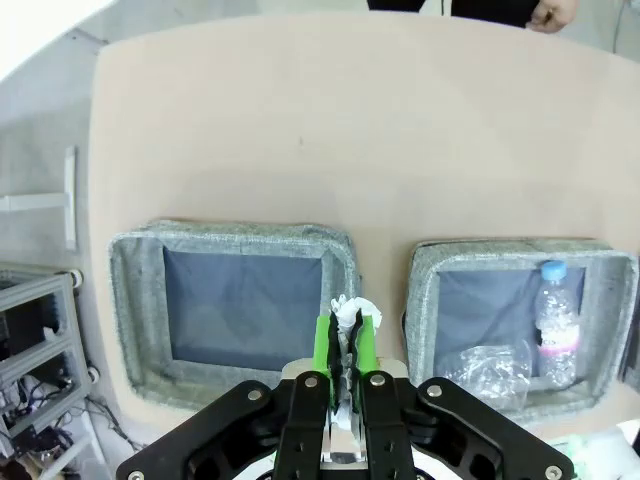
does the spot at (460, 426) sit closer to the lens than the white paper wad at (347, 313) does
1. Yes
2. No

1

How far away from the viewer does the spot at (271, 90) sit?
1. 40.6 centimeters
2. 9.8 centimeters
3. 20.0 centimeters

1

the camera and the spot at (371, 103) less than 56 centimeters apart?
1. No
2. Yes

2

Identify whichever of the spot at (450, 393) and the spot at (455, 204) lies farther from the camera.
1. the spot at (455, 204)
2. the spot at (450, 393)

1

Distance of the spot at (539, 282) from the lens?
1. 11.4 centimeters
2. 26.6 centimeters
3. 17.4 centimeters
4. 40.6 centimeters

4

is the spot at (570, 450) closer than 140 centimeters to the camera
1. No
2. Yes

2

